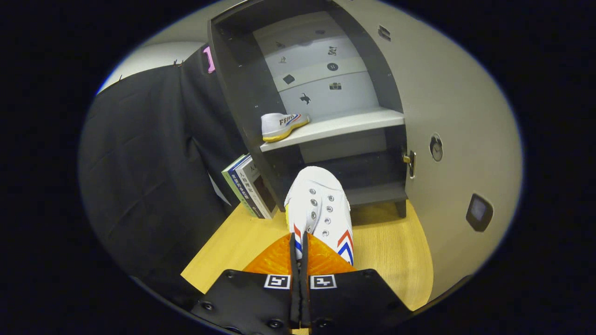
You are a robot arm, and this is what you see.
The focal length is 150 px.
If you measured straight from the open dark grey shoe cabinet located at (242,93) to point (238,118) with a ruler, what would you get, in inches? -> roughly 3.3 inches
Tell me the distance between the camera and the open dark grey shoe cabinet located at (242,93). I need it in inches. -> roughly 11.8 inches
how far away is point (275,153) from the camera in this shot
I need it in inches. -> roughly 16.1 inches
Is point (384,81) out past 20 inches from the camera? -> no
